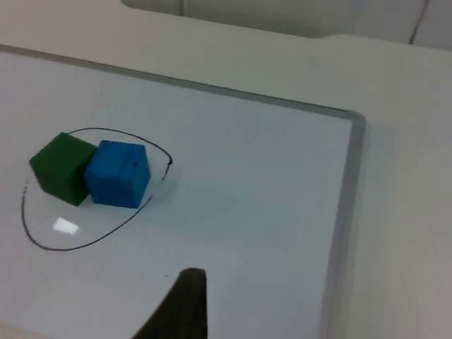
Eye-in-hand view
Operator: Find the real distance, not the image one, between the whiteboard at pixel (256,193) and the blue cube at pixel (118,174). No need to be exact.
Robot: Around 149 millimeters
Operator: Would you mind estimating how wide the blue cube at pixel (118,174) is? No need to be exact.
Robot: Around 71 millimeters
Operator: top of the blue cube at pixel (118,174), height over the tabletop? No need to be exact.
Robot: Around 53 millimeters
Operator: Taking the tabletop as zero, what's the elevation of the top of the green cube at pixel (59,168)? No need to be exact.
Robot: Around 51 millimeters
